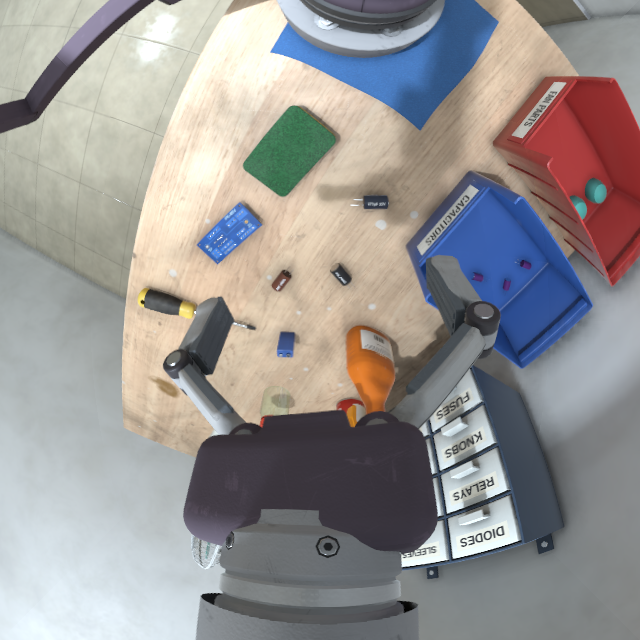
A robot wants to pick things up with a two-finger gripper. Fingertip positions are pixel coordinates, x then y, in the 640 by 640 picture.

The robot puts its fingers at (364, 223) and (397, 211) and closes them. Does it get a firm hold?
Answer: No

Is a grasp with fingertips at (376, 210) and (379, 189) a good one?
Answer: Yes

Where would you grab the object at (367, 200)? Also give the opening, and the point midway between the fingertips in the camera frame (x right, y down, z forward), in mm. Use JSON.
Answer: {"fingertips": [[374, 214], [375, 185]], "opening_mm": 38, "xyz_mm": [69, -150, 341]}

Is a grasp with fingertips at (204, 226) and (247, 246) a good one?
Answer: Yes

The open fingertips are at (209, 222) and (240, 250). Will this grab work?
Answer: Yes

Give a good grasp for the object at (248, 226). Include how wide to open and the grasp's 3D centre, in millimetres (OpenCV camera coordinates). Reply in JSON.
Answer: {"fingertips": [[213, 216], [245, 248]], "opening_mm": 65, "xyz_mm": [-125, -120, 376]}

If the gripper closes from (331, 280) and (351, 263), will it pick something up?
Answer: Yes

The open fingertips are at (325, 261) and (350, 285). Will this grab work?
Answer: Yes

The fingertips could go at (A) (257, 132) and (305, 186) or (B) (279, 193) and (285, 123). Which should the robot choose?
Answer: A

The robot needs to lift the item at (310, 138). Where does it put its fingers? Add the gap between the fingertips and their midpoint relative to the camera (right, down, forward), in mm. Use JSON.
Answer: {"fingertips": [[261, 128], [318, 172]], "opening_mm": 87, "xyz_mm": [-35, -198, 299]}

